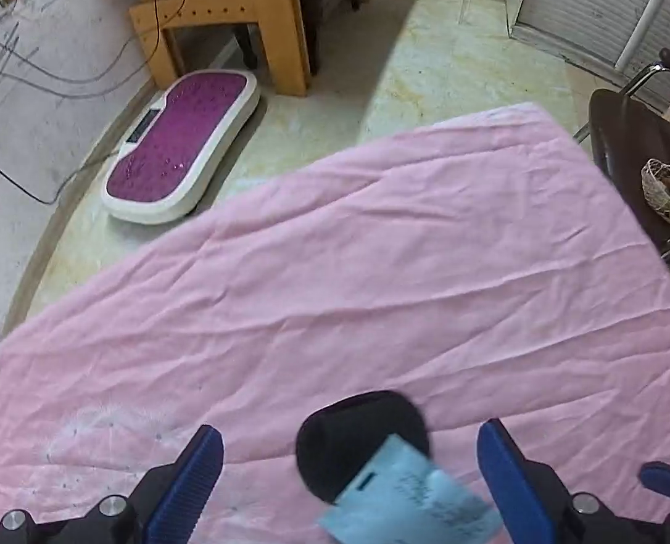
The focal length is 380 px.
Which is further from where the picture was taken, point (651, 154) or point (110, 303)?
point (651, 154)

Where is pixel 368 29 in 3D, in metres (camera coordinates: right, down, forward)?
(0.143, -1.176, 1.544)

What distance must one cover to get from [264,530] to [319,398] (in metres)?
0.067

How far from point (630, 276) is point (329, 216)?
7.47 inches

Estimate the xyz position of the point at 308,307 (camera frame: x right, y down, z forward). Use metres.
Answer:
(-0.013, 0.017, 0.180)

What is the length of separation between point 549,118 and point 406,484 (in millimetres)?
272

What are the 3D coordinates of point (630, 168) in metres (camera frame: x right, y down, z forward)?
(0.637, -0.260, 0.625)

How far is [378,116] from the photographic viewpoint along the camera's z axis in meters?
1.268

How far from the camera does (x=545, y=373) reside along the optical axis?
16.3cm

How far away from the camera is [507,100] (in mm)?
1334

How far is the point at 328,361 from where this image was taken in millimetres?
169

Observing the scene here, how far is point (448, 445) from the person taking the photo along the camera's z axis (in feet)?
0.496

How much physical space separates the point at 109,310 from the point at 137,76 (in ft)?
4.990

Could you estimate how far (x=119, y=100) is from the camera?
1.209m

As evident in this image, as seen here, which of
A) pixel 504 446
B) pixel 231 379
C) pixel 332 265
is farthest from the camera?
pixel 332 265

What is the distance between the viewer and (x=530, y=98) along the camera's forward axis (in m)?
1.353

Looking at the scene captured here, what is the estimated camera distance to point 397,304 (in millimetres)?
179

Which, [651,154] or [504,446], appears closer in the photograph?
[504,446]

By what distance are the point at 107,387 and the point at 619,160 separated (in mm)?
938

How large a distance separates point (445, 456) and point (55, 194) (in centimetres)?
141.8

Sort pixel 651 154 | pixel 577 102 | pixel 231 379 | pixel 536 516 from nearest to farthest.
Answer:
pixel 536 516 < pixel 231 379 < pixel 651 154 < pixel 577 102

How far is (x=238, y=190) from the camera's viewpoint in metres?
1.140
